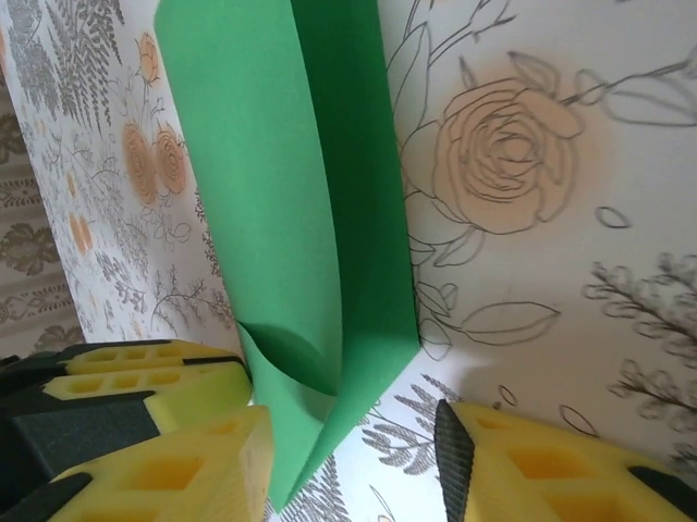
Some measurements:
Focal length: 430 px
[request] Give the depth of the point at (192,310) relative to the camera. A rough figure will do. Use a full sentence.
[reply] In camera coordinates, the point at (192,310) has a depth of 21 centimetres.
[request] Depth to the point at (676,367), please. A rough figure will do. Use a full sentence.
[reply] The depth at the point at (676,367) is 6 centimetres.
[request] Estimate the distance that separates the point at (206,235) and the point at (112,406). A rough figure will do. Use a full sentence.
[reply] In the real scene, the point at (206,235) and the point at (112,406) are separated by 7 centimetres, point to point.
